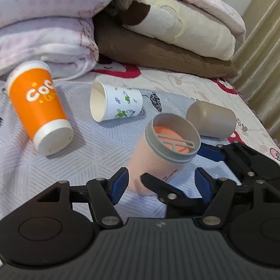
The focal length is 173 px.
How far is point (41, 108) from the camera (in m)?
0.184
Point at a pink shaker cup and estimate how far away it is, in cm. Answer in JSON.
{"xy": [158, 159], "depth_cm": 17.1}
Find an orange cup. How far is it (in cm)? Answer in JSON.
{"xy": [40, 108], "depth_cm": 18.3}
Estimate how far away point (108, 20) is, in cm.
44.5
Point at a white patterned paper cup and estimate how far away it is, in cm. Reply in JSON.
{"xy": [116, 101], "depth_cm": 27.0}
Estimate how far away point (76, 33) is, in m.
0.285
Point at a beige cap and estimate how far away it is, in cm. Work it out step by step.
Position in the image: (211, 122)
Opposite edges: (206, 136), (216, 104)
Size in pixels = sqrt((216 - 206)**2 + (136 - 104)**2) = 34 px
Real size ~ 7.3 cm
Distance from the camera = focal length * real size / size in pixels = 173 * 7.3 / 34 = 37.1 cm
